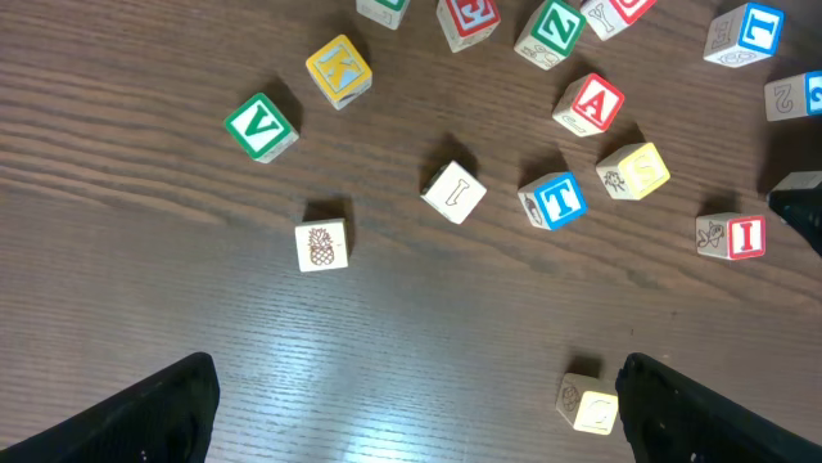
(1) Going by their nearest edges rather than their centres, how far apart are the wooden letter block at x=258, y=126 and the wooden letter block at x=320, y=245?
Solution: 1.7 in.
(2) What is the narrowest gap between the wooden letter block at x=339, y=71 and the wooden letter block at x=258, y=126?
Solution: 1.1 in.
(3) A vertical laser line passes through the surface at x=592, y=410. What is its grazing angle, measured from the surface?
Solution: 89°.
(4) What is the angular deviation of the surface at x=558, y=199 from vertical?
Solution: 89°.
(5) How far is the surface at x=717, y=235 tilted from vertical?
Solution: 2°.
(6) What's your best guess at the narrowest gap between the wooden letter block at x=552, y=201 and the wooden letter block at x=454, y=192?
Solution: 1.2 in.
